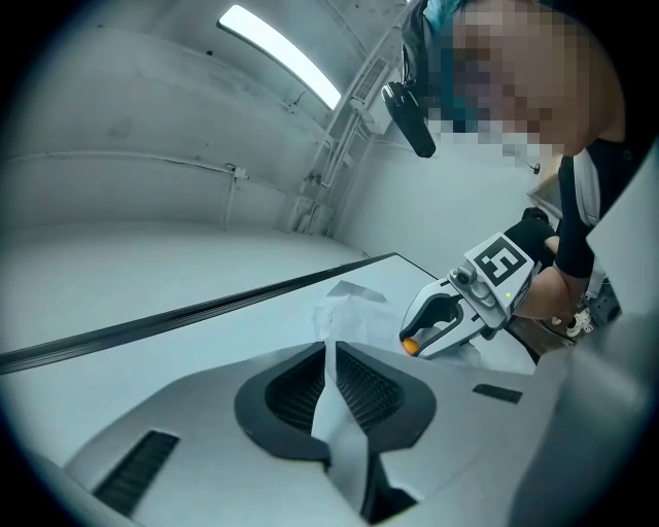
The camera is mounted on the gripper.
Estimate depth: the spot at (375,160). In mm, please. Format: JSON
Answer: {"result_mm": 2137}
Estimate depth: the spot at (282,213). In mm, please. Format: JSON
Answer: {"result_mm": 1739}
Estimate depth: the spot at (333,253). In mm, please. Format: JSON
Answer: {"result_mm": 1765}
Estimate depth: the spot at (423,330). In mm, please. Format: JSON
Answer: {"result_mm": 219}
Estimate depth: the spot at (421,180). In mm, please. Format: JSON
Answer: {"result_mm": 1841}
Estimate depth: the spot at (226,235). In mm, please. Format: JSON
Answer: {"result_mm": 1083}
